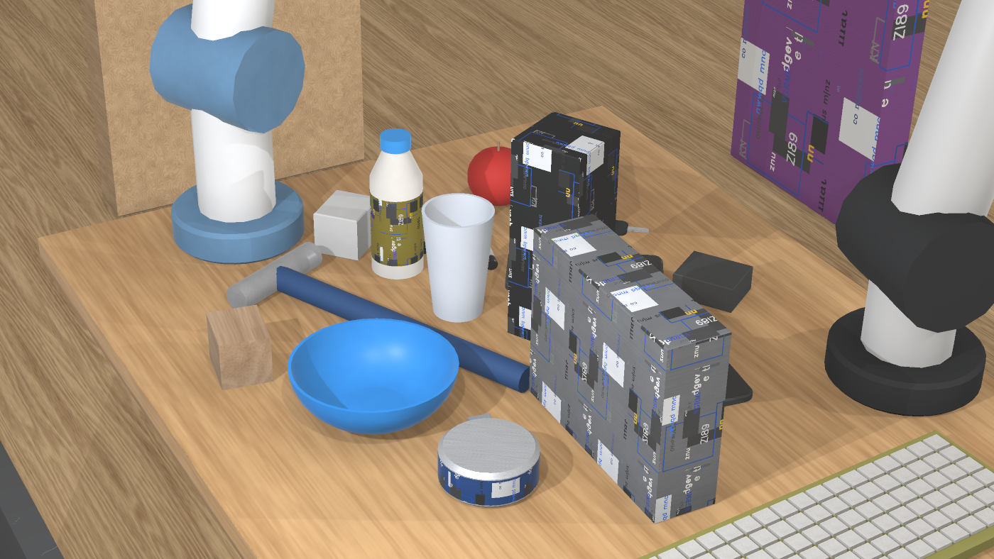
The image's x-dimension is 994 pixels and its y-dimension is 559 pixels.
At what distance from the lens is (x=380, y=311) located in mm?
1639

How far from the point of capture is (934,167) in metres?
1.47

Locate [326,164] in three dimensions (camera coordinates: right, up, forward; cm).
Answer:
(-36.4, 24.6, 371.7)

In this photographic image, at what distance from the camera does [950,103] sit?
4.756 feet

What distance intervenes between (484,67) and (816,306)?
8.439 feet

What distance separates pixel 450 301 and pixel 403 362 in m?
0.10

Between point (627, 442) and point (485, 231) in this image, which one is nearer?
point (627, 442)

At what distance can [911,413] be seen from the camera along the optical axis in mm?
1542

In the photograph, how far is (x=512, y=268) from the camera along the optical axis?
1.62 m

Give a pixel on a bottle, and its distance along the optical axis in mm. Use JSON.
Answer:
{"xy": [396, 208], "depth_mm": 1699}

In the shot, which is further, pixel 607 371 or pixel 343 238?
pixel 343 238

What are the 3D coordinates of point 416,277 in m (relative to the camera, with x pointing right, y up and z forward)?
(-0.081, 0.002, 1.745)

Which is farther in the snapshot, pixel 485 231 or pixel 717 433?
pixel 485 231

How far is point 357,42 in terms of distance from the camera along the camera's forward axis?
361.7cm

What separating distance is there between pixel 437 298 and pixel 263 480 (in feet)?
0.96

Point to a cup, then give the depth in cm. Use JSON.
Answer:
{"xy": [458, 253], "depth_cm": 162.5}

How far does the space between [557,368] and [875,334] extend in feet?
0.96

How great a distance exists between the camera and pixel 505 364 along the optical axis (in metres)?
1.57

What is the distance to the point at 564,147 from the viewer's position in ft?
5.05
